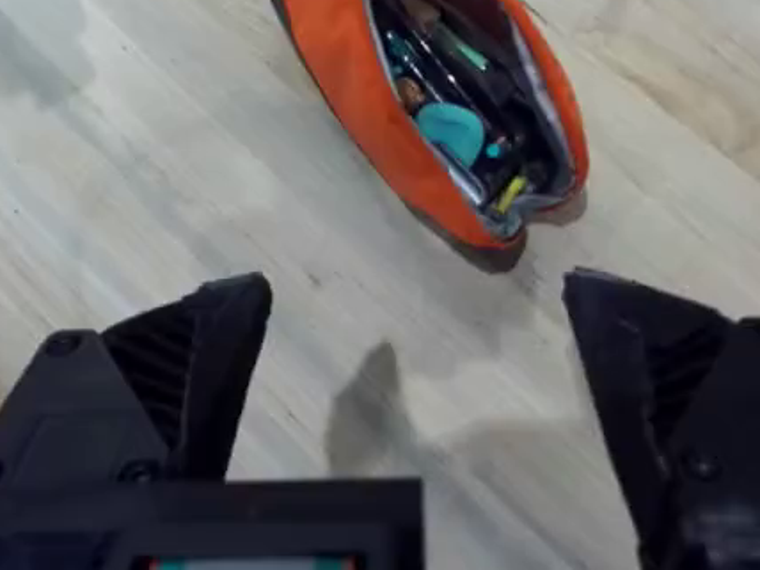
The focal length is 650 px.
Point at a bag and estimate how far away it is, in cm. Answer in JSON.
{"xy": [430, 63], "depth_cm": 36.1}
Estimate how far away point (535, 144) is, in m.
0.351
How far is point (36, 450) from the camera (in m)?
0.115
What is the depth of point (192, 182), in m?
0.396
